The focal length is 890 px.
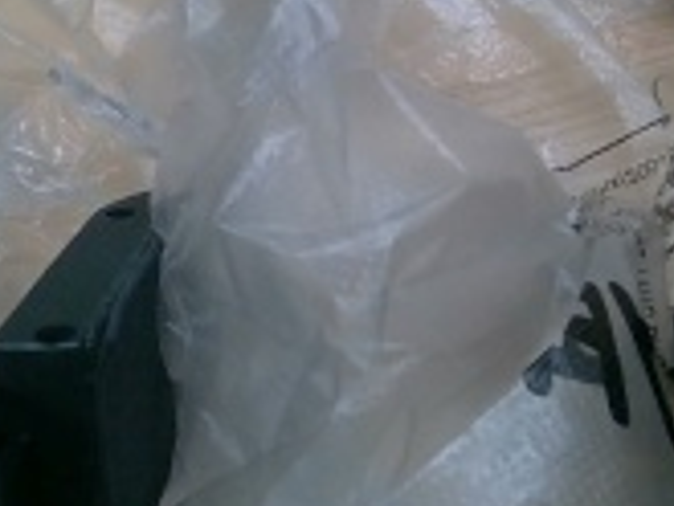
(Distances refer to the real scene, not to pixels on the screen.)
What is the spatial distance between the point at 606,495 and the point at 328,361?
0.030 metres

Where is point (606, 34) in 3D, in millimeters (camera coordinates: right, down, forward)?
(36, -30, 118)

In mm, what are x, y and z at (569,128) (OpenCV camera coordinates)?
(29, -16, 109)

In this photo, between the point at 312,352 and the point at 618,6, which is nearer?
the point at 312,352

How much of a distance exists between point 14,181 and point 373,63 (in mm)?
46

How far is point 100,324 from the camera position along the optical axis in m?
0.072

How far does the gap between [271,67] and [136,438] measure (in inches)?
2.06

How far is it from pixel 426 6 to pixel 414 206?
0.037 m

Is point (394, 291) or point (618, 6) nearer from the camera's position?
point (394, 291)

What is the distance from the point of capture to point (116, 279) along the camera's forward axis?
0.261ft

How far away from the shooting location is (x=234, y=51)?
114mm

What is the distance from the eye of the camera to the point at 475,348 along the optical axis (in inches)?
3.69

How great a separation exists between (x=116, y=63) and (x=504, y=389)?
6.4cm

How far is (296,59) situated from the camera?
0.112 meters

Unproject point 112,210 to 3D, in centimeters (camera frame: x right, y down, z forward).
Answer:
(-2.4, -0.5, 9.5)

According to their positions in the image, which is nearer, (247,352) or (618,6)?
(247,352)

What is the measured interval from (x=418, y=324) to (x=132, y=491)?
0.034 metres

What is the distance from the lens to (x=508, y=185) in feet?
0.331

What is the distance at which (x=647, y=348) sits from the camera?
3.74 inches

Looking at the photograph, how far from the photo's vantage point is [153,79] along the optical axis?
11.3 centimetres

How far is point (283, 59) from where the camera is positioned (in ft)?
0.368
